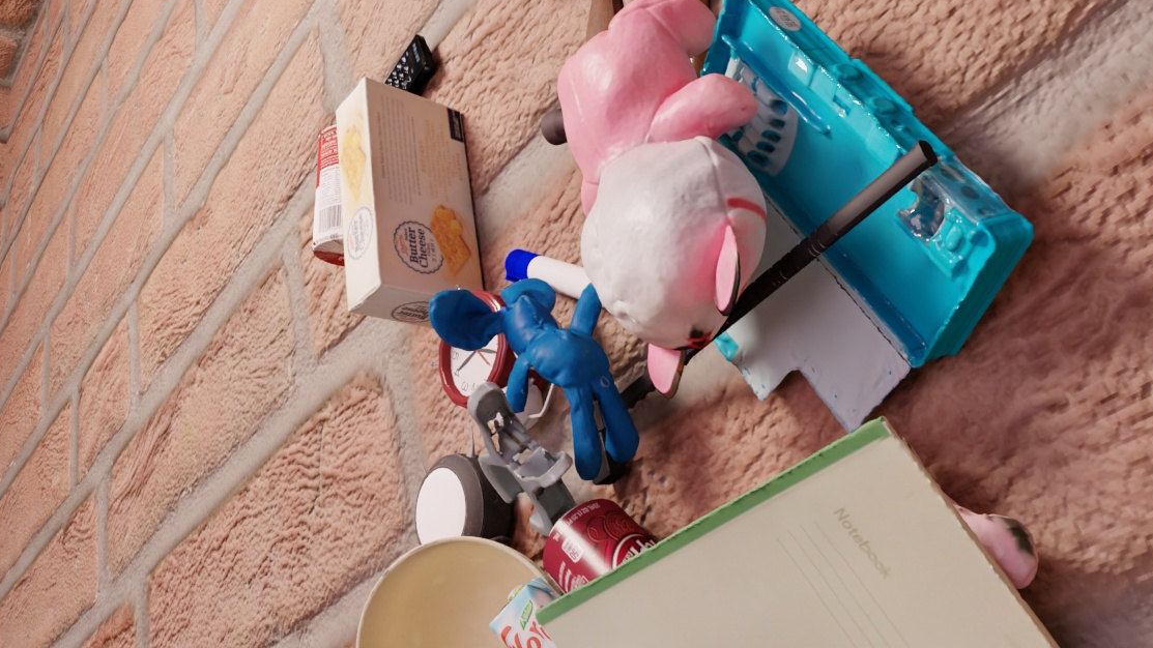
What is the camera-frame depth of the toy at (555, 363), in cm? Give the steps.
Edges: (455, 289), (626, 463)
True size parallel to the image plane ≈ 15.9 cm
Size in the image = √((626 - 455)² + (463 - 289)²) = 244 px
Focal length ≈ 950 px
Distance = focal length × true size / size in the image = 950 × 15.9 / 244 = 61.9 cm
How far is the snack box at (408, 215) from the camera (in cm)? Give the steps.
Edges: (394, 87), (418, 323)
True size parallel to the image plane ≈ 20.5 cm
Size in the image = √((418 - 394)² + (323 - 87)²) = 237 px
Distance = focal length × true size / size in the image = 950 × 20.5 / 237 = 82.2 cm
